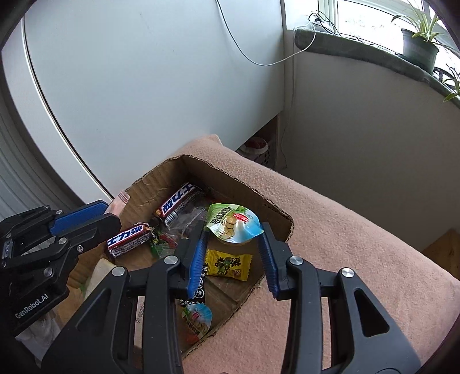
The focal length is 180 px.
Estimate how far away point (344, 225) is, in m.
0.180
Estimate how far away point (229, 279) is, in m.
0.157
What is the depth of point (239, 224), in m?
0.106
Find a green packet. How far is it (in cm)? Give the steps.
Position in the image: (233, 223)
Endpoints: (206, 221), (261, 226)
Span in the image = sqrt((261 - 206)^2 + (226 - 221)^2) = 55 px
True span: about 3.5 cm
Depth = focal length * true span / span in the image = 180 * 3.5 / 55 = 11.5 cm
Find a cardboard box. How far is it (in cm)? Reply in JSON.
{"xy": [226, 295], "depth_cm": 14.8}
